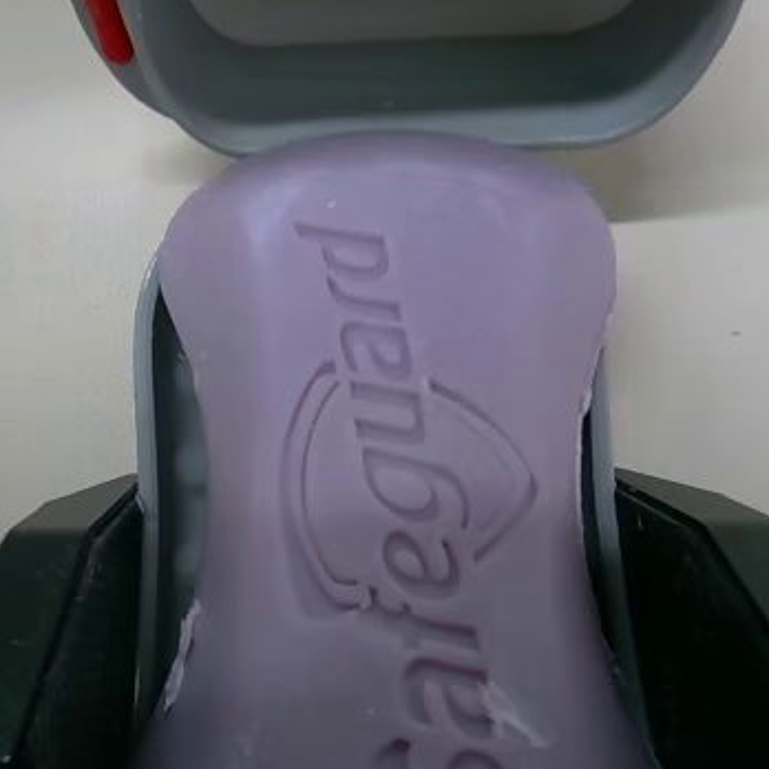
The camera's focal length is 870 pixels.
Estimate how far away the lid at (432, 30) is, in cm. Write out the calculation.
True size ≈ 7.0 cm
Edges: (89, 30), (728, 30)
Size in pixels = 728 - 89 = 639 px
Depth = focal length × true size / size in pixels = 870 × 7.0 / 639 = 9.5 cm
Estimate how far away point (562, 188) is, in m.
0.089
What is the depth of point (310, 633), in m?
0.069
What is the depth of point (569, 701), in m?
0.068
